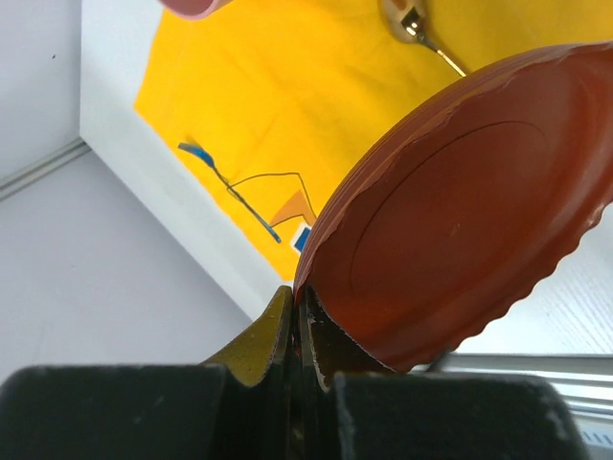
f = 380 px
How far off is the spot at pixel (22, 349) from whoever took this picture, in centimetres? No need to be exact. about 76 cm
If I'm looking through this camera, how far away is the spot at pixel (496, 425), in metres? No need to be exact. about 0.03 m
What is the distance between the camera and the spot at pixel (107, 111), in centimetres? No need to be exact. about 68 cm
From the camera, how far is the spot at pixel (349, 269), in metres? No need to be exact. about 0.16 m
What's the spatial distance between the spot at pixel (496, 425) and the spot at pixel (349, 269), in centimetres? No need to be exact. about 13 cm
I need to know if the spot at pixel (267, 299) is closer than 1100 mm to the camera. yes
